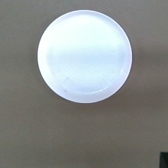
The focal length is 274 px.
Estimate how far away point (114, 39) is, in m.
0.535
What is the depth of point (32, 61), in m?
0.555
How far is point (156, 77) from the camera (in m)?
0.554
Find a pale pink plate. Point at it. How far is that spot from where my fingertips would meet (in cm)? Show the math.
Where the fingertips would meet: at (81, 158), depth ≈ 16.4 cm
Pale pink plate: at (85, 56), depth ≈ 54.4 cm
Forward = object depth - fingertip depth = 54.4 - 16.4 = 38.0 cm
Right of the fingertips ≈ -1.9 cm
Down from the fingertips ≈ -6.5 cm
Total distance = √(forward² + right² + down²) = √(38.0² + (-1.9)² + (-6.5)²) = 38.6 cm
